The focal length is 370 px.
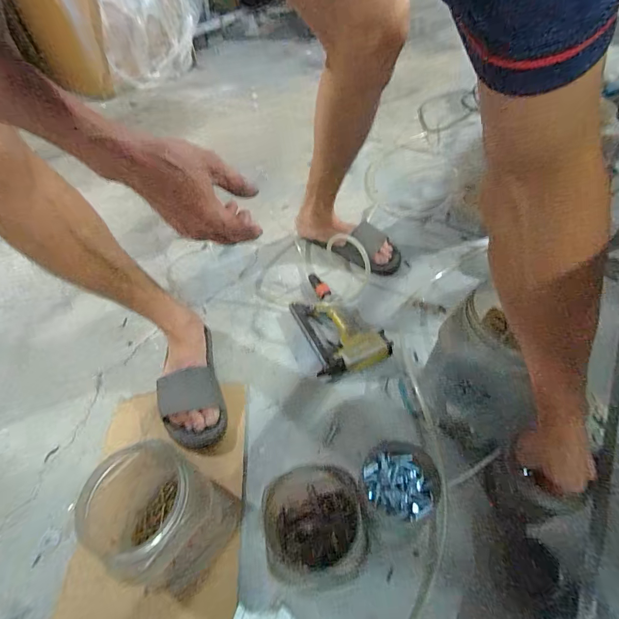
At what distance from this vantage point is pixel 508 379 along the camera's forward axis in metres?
0.43

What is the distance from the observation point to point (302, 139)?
2172mm

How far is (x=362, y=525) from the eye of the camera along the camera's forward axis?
15.03 inches

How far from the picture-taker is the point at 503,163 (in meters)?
0.26

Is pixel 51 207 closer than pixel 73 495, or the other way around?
pixel 51 207

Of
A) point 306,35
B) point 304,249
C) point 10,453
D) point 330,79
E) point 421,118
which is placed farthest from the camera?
point 306,35

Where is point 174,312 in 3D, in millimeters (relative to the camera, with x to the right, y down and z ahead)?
(-230, 6, 624)

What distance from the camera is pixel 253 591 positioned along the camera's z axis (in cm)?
46.7

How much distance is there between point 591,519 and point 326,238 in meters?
0.64

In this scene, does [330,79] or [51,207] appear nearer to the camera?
[51,207]

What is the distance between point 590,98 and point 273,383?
57.3cm

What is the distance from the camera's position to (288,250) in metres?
0.90

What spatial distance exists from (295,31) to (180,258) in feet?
6.39

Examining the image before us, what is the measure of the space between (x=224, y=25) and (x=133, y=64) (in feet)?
2.56

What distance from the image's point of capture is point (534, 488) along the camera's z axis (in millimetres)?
446

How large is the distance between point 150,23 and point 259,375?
1.79m

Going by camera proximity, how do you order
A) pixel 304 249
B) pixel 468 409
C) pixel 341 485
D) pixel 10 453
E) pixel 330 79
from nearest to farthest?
pixel 341 485 → pixel 468 409 → pixel 330 79 → pixel 10 453 → pixel 304 249

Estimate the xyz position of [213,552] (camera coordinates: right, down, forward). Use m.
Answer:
(-0.131, 0.330, 0.497)

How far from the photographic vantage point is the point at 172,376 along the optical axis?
2.016 ft

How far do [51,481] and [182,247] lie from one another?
22.51 inches

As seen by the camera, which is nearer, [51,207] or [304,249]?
[51,207]

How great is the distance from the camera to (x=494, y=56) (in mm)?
199

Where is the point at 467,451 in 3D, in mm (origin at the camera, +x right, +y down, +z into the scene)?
(230, 207, 532)
